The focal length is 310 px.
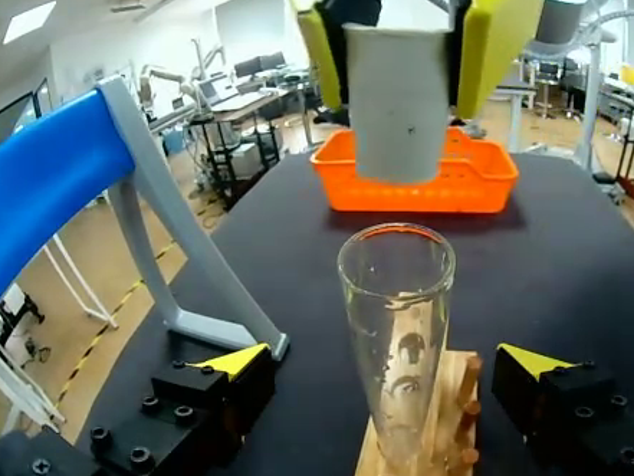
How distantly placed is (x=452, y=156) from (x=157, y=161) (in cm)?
46.0

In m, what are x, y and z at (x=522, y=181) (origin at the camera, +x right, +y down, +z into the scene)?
(0.356, -0.102, 0.442)

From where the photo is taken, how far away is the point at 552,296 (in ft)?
0.81

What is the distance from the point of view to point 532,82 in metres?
3.21

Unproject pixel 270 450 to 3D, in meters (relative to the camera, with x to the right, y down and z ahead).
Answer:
(-0.047, 0.170, 0.203)

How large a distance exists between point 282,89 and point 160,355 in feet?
7.47

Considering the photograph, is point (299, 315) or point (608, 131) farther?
point (608, 131)

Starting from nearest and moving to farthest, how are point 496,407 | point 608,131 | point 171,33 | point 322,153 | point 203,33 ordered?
point 496,407 < point 322,153 < point 608,131 < point 171,33 < point 203,33

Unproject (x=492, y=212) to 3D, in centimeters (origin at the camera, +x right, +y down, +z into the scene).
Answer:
(25.0, -3.8, 38.7)

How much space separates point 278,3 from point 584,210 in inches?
231.41

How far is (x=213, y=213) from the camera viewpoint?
2346mm

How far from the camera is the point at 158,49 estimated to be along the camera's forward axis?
13.134ft

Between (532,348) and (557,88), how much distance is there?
490.6cm

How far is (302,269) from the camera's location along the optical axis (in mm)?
378

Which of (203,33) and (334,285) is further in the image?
(203,33)

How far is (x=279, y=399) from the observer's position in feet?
0.80

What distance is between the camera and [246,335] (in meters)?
0.29

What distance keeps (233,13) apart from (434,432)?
21.363ft

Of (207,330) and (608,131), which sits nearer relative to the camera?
(207,330)

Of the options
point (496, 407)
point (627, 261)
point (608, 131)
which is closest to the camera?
point (496, 407)

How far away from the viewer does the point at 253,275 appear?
38.9 centimetres

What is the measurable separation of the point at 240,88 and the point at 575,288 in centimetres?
560.9

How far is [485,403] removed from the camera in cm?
19.0
